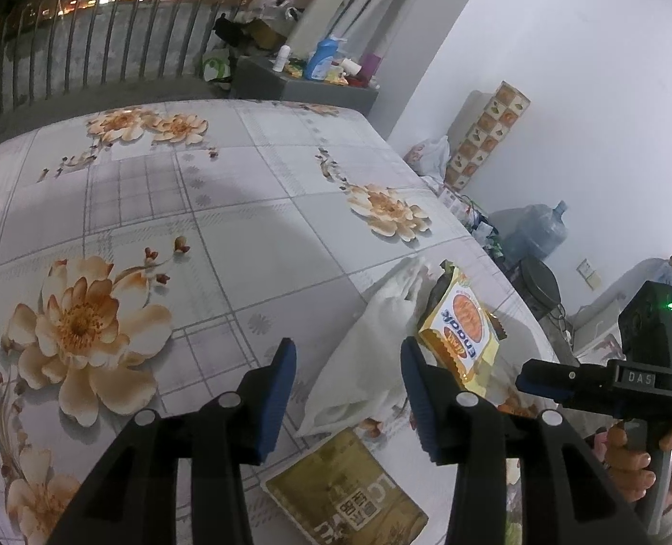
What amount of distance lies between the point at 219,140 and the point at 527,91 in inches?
68.63

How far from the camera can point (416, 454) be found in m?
0.16

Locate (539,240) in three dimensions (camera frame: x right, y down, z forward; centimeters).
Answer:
(105.3, -17.2, 125.8)

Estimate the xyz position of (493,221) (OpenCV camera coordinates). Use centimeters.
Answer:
(97.8, -32.1, 162.4)

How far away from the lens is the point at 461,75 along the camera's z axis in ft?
3.96

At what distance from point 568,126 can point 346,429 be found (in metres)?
1.80

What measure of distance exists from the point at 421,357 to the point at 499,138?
5.600 ft

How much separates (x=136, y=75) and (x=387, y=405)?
2.41 metres

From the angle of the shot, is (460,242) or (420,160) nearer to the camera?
(460,242)

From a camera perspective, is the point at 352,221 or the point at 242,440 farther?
the point at 352,221

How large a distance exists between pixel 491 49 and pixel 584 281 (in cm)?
144.5

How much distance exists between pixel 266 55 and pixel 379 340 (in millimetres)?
1622

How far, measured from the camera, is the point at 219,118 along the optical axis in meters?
0.33

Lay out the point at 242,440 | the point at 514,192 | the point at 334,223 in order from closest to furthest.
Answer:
the point at 242,440 → the point at 334,223 → the point at 514,192

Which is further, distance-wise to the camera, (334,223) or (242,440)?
(334,223)

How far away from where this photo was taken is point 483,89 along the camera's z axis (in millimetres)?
1371

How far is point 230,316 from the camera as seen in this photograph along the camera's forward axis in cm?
18.1

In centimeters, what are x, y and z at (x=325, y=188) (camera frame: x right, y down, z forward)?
(-1.1, -9.2, 31.5)

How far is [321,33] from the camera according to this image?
1033 millimetres

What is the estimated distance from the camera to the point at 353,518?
0.331 feet

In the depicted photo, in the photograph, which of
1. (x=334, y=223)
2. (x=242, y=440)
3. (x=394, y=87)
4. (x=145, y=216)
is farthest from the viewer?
(x=394, y=87)

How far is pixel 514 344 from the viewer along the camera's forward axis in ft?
0.88

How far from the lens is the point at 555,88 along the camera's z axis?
1.05m
